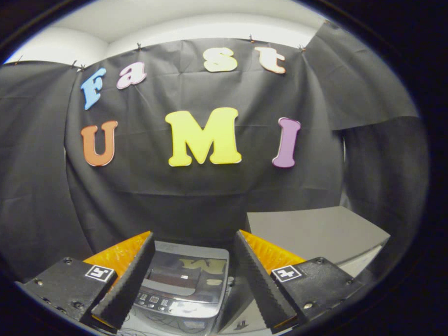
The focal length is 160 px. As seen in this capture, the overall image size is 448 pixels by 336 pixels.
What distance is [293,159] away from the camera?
0.382m

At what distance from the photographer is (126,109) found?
0.364 metres

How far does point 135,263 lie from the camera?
71 millimetres

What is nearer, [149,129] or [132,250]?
[132,250]

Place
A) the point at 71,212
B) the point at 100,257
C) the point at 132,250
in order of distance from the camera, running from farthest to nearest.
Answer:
the point at 71,212, the point at 132,250, the point at 100,257

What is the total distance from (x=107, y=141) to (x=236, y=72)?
0.435 m

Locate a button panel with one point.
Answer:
(162,302)

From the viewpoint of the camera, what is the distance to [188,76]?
34.8cm

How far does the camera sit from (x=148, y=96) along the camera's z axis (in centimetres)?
35.9

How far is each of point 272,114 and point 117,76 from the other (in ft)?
1.640

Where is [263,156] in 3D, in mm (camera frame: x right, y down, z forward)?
(100, -33, 382)

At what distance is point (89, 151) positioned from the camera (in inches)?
14.48

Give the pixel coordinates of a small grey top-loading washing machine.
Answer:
(186, 281)

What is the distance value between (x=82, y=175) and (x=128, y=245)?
1.591ft

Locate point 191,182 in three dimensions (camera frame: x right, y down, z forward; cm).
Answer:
(-8.2, 4.1, 39.6)

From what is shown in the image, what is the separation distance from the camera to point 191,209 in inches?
16.22

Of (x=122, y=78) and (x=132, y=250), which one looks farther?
(x=122, y=78)

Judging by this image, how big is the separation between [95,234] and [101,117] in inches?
20.16

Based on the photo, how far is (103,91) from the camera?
0.347 meters
